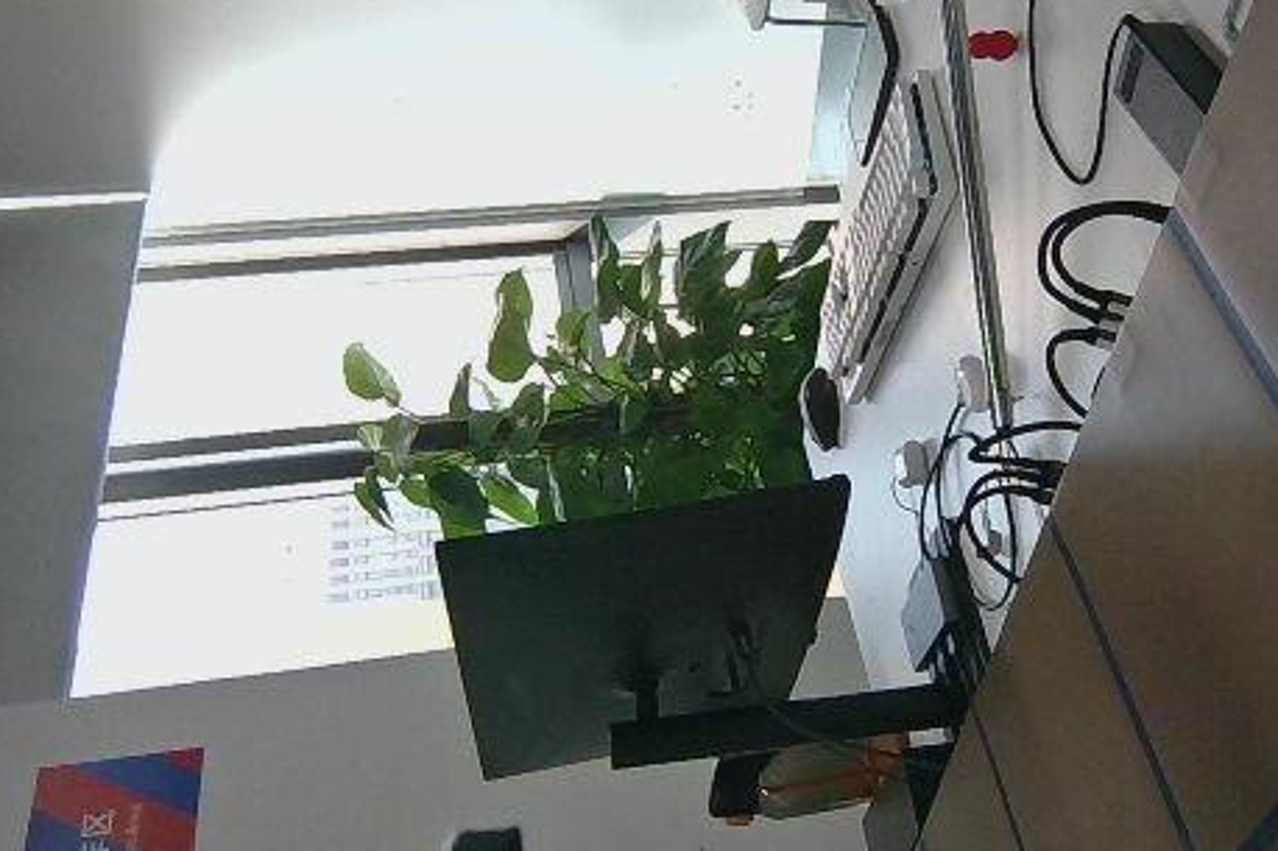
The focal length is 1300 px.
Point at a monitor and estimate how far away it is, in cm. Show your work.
Pixel: (659, 612)
Edge pixels: (459, 661), (820, 601)
Apparent size = √((820 - 459)² + (661 - 601)²) = 366 px
Real size ≈ 30.7 cm
Distance from the camera = focal length × real size / apparent size = 1300 × 30.7 / 366 = 109.0 cm
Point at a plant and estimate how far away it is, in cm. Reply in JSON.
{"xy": [659, 403], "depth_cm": 307.7}
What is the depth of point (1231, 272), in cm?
56.7
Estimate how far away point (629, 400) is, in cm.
303.9
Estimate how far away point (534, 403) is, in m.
3.048
